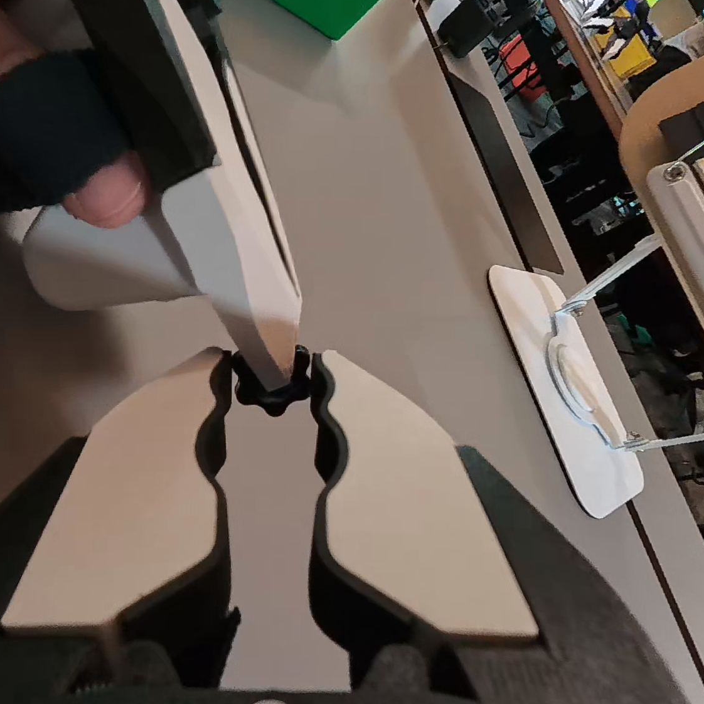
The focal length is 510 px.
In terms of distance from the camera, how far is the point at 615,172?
199.6 centimetres

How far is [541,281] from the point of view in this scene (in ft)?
1.811

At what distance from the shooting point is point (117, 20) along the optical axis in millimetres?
86

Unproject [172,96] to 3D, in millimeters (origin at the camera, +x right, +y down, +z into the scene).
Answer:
(-34, -46, 92)

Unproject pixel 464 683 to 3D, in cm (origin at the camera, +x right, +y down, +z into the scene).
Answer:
(1.3, 4.0, 6.0)

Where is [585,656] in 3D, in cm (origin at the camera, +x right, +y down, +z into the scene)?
(2.8, 3.8, 6.5)

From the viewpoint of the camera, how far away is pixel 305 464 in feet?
0.748

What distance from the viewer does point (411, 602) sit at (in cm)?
6.8

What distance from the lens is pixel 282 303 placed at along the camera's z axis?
0.121m

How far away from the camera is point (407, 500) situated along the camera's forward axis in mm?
84

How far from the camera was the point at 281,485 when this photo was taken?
0.213 metres

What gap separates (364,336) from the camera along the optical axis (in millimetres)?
302
